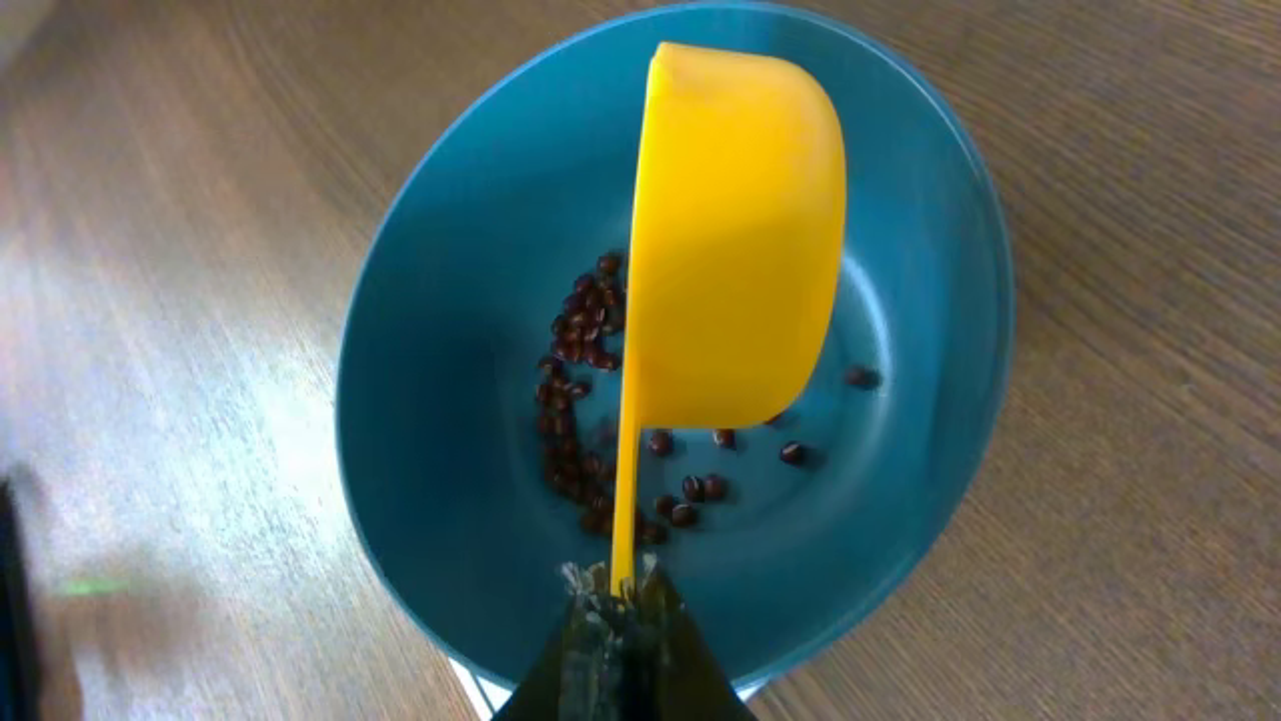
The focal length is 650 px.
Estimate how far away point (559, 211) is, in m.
0.22
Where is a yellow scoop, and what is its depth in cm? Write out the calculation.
Location: (741, 171)
Edge pixels: (627, 317), (823, 335)
Size in pixels = sqrt((823 - 627)^2 + (335 - 317)^2) = 197 px
Actual size ≈ 3.2 cm
Distance = focal length * actual size / size in pixels = 650 * 3.2 / 197 = 10.6 cm
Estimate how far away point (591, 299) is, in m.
0.23
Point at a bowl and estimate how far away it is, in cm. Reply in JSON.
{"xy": [509, 213], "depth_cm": 21.4}
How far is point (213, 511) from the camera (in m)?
0.34
